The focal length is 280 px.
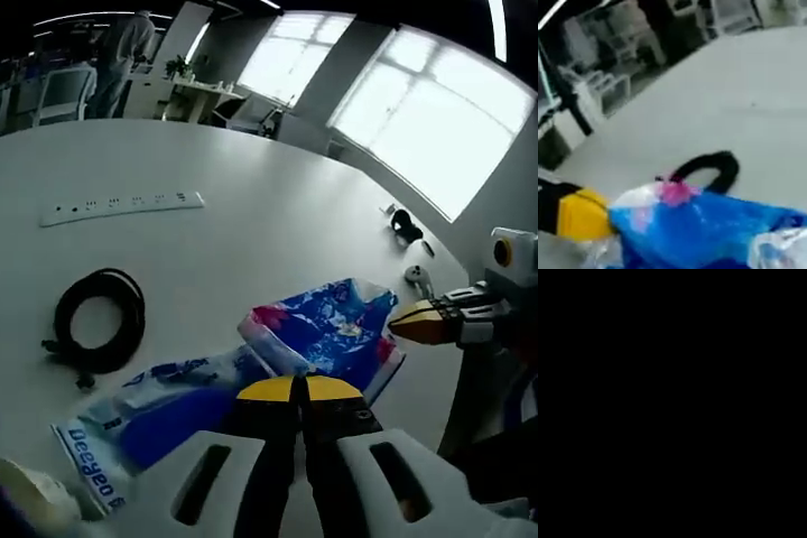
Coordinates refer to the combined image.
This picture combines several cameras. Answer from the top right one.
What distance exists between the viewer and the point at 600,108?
2340mm

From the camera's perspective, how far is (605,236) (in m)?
0.183

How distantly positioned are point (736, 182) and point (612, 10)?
16.727 feet

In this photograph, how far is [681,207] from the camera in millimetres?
193

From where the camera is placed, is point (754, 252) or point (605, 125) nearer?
point (754, 252)

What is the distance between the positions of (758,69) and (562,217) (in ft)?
1.975

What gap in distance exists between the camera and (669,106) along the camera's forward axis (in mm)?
703

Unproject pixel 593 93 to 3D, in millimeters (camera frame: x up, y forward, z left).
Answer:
(361, 2377, 688)

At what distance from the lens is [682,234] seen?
172mm

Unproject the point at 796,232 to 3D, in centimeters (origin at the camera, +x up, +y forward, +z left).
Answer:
(-5.0, 12.9, -6.2)

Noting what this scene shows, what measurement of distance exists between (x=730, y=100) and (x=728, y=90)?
0.174ft

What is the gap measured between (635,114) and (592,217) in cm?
60.9

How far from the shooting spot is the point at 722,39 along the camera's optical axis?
3.732 feet

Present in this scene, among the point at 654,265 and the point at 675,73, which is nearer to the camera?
the point at 654,265

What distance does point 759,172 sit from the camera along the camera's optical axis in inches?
13.65

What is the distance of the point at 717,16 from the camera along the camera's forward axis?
107.12 inches

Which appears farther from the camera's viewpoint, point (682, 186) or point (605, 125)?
point (605, 125)
